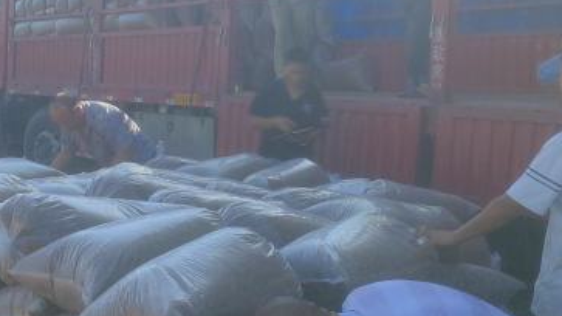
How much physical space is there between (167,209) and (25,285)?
0.58m

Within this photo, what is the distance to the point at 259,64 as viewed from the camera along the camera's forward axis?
593cm

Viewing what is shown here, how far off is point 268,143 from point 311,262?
2.37 m

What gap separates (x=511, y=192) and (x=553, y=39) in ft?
9.20

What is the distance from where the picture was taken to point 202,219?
2.78m

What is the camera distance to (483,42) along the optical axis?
5.44 metres

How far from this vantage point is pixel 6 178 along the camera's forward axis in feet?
11.5

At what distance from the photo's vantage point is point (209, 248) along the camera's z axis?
238cm

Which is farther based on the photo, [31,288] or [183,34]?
[183,34]

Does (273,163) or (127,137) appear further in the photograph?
(127,137)

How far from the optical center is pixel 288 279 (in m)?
2.41

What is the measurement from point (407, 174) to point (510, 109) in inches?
27.4

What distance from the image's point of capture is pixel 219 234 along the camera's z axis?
8.13 ft

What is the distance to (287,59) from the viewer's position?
16.0ft

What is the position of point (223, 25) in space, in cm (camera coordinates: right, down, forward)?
(-40, -92, 571)

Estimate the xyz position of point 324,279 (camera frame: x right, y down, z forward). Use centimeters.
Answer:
(13, 36, 252)

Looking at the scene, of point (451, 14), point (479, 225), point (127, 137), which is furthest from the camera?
point (127, 137)

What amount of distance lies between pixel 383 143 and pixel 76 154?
2.16 meters

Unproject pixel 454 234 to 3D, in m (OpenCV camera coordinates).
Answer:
(0.53, 0.23, 2.61)

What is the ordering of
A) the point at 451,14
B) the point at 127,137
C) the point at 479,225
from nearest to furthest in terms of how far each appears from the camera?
the point at 479,225 < the point at 451,14 < the point at 127,137

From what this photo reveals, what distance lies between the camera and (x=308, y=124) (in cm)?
479

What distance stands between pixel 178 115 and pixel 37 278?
3857 millimetres

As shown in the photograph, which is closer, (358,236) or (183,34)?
(358,236)
